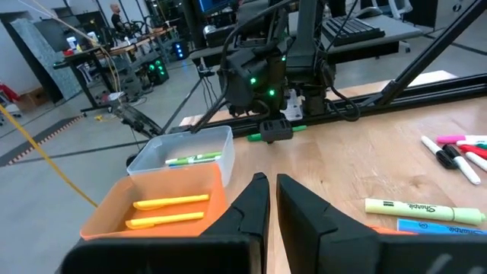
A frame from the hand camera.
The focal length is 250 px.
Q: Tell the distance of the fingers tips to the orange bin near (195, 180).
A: 12.6 inches.
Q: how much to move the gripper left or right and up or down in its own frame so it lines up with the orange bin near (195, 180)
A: Left by 3.7 inches and down by 5.9 inches.
